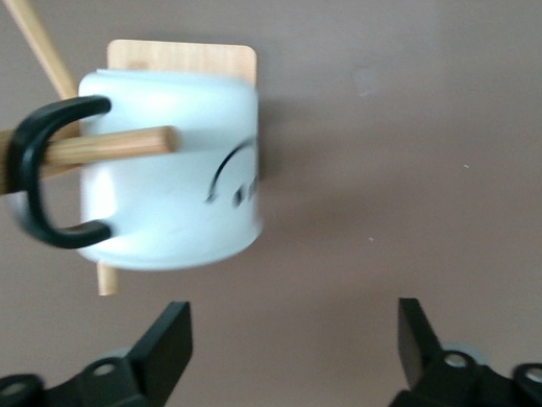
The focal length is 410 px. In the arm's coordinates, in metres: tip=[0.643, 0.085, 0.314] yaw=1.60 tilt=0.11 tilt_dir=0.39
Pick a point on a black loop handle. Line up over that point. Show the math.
Black loop handle: at (30, 136)
Spot straight below the gripper: (303, 163)
Offset right in the image ≈ -0.101 m
Offset up in the image ≈ 0.074 m
Image right, in the arm's axes = (cos(yaw), sin(yaw)) = (cos(1.60), sin(1.60)) = (-0.029, 1.000)
Image up, in the arm's axes = (-sin(yaw), cos(yaw)) = (-1.000, -0.029)
Move = offset right × image right + offset up × image up = -0.101 × (-0.029, 1.000) + 0.074 × (-1.000, -0.029) = (-0.071, -0.103) m
New position = tip + move = (0.643, 0.085) + (-0.071, -0.103) = (0.572, -0.018) m
Distance to move = √((-0.071)² + (-0.103)²) = 0.125 m
Lined up already (within 0.02 m)? 0.125 ≥ 0.02, so no
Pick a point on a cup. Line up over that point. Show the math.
Cup: at (174, 211)
Spot straight below the gripper: (303, 163)
Offset right in the image ≈ -0.061 m
Offset up in the image ≈ 0.032 m (measured in the arm's xy plane; from this camera angle, the point appears below the landing spot)
Image right, in the arm's axes = (cos(yaw), sin(yaw)) = (cos(1.60), sin(1.60)) = (-0.029, 1.000)
Image up, in the arm's axes = (-sin(yaw), cos(yaw)) = (-1.000, -0.029)
Move = offset right × image right + offset up × image up = -0.061 × (-0.029, 1.000) + 0.032 × (-1.000, -0.029) = (-0.030, -0.062) m
New position = tip + move = (0.643, 0.085) + (-0.030, -0.062) = (0.613, 0.023) m
Distance to move = √((-0.030)² + (-0.062)²) = 0.069 m
Lined up already (within 0.02 m)? 0.069 ≥ 0.02, so no
